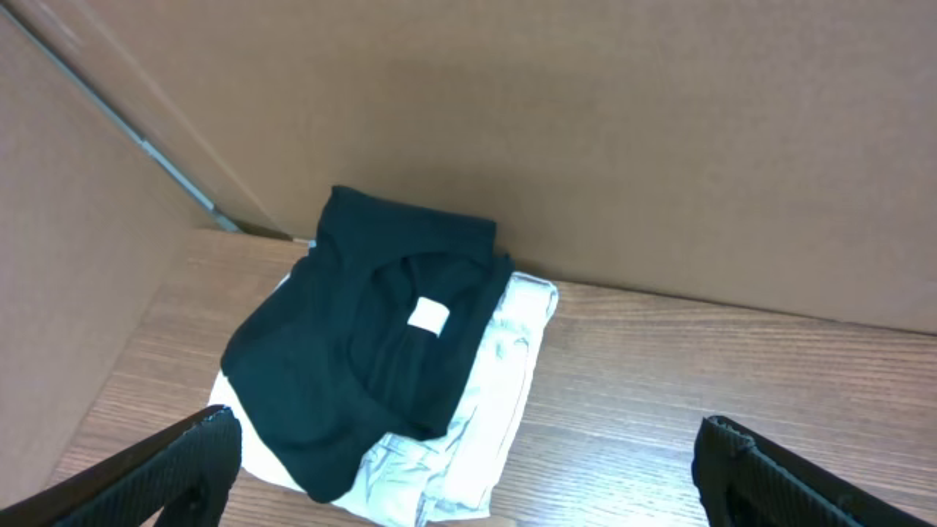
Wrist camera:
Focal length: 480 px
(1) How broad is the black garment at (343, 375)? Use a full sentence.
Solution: The width of the black garment at (343, 375) is 18.2 cm.
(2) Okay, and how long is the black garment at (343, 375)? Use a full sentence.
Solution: Based on the photo, the length of the black garment at (343, 375) is estimated at 26.1 cm.
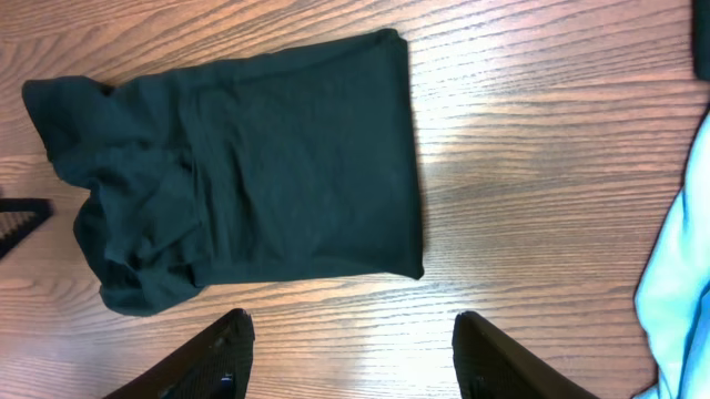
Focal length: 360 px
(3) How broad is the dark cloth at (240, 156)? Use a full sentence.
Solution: The width of the dark cloth at (240, 156) is 21.6 cm.
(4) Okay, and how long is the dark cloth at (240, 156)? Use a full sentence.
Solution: Based on the photo, the length of the dark cloth at (240, 156) is estimated at 32.2 cm.
